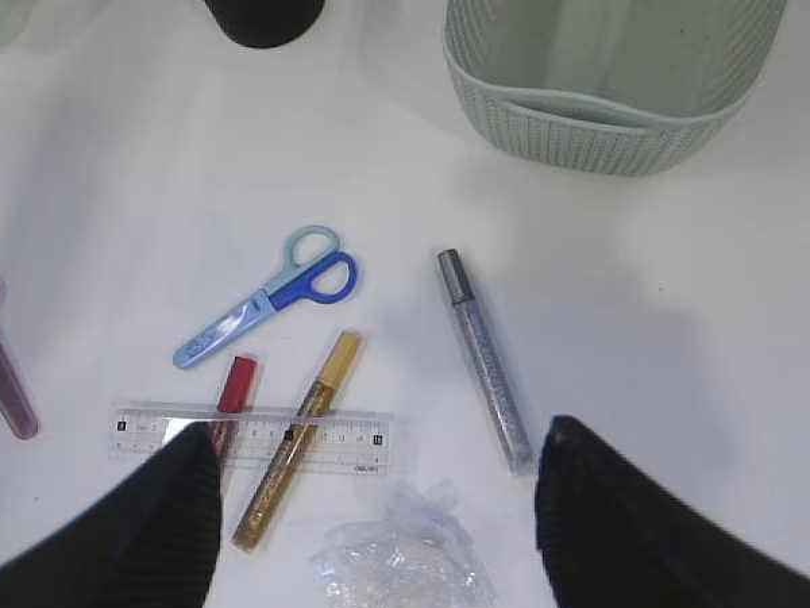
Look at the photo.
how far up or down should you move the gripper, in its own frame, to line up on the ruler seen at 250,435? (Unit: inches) Down: 6.0 inches.
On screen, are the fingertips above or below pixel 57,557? Above.
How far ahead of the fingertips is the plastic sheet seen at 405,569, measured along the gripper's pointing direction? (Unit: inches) Approximately 6.3 inches.
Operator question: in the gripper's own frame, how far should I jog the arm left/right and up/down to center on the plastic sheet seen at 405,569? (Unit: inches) Right: 0.7 inches / down: 7.9 inches.
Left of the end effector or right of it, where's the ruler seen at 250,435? Left.
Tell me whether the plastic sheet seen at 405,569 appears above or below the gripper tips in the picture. Below.
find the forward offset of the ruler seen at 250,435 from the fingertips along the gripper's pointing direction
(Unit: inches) Approximately 8.3 inches.
